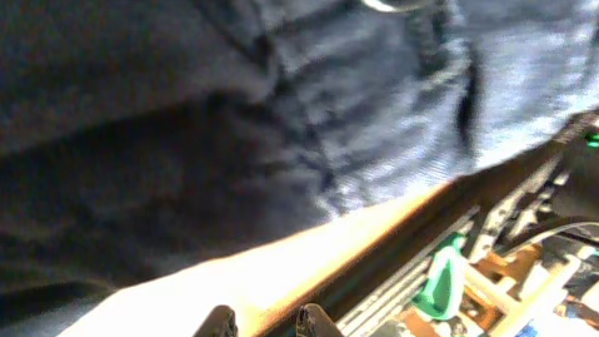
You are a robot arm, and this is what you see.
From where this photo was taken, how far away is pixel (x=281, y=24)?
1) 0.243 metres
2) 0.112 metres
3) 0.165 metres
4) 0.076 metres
2
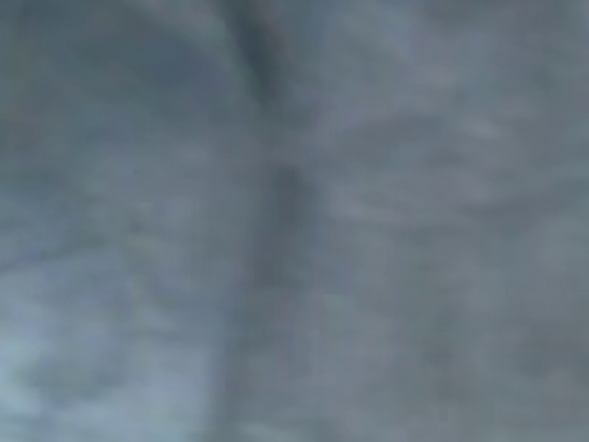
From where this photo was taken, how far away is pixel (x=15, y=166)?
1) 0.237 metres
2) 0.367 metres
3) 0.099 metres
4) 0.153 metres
1
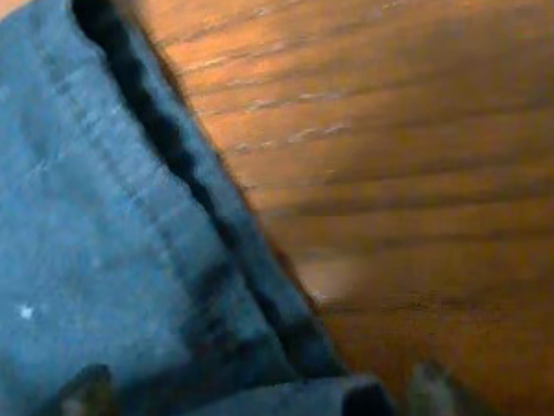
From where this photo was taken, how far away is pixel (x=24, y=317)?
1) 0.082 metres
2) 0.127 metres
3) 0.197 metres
2
